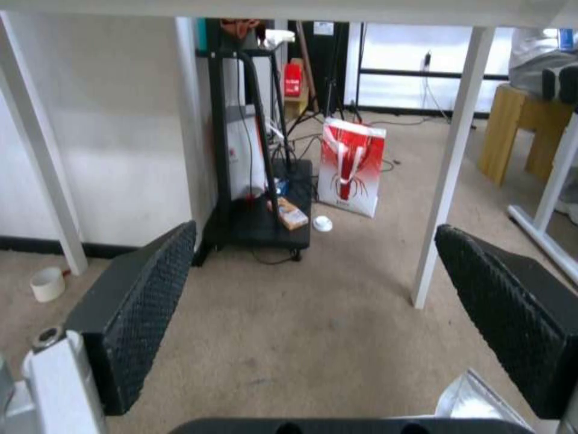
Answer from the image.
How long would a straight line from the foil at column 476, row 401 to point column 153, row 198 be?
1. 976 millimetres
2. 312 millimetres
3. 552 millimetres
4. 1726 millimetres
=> 1
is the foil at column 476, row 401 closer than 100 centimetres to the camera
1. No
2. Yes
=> 2
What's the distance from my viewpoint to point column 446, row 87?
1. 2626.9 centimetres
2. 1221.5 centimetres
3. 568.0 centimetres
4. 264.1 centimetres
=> 4
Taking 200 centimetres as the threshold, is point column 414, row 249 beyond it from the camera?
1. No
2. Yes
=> 1
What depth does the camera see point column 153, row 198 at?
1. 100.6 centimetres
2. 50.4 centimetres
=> 1
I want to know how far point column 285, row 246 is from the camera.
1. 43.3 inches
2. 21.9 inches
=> 1
